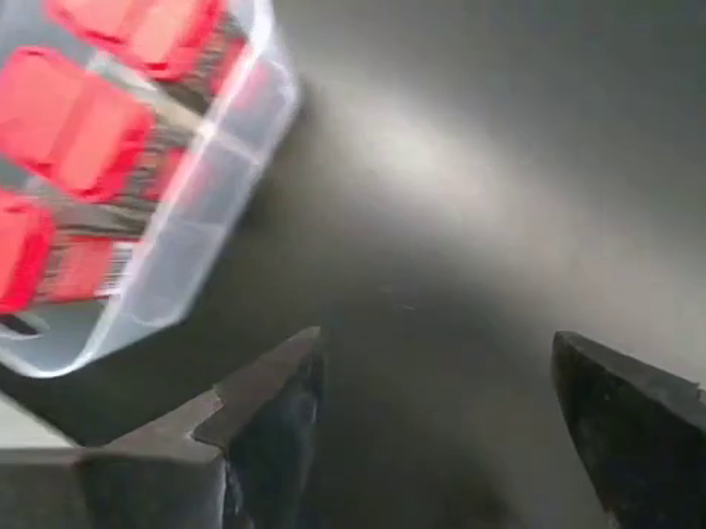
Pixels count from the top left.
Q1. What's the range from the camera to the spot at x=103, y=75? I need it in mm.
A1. Around 288 mm.

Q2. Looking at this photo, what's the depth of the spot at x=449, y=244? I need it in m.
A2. About 0.257 m.

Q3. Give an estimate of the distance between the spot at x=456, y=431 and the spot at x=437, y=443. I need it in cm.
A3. Just about 1.2 cm.

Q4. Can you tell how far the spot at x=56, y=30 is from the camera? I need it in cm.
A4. Estimated at 26.5 cm.

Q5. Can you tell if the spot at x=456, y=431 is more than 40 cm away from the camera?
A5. Nope.

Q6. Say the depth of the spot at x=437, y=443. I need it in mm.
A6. The camera is 257 mm from the spot at x=437, y=443.

